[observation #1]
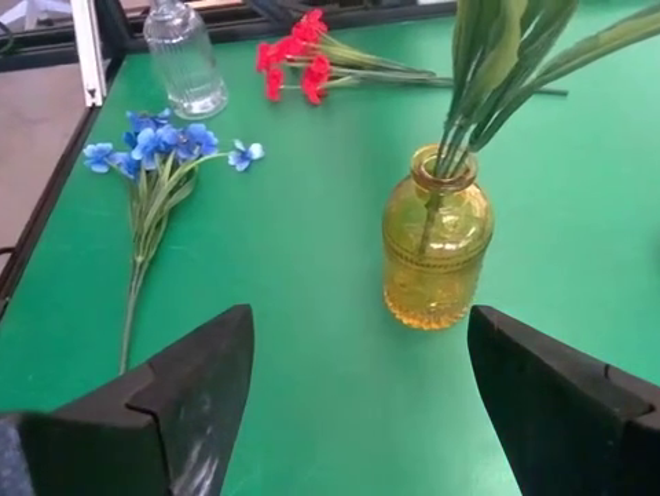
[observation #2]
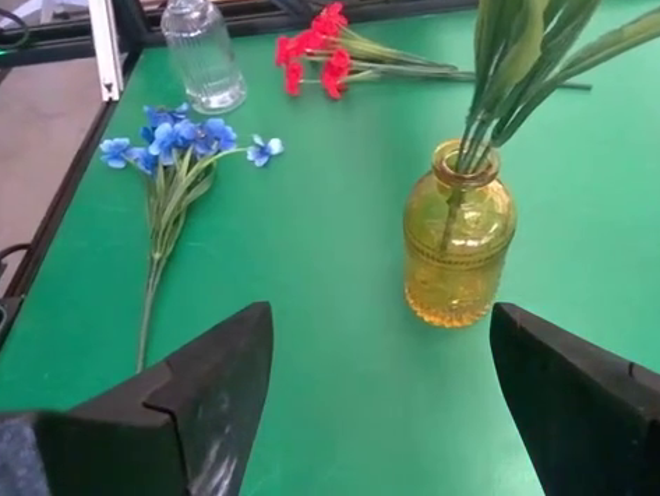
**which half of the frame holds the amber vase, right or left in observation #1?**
right

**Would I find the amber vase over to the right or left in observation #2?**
right

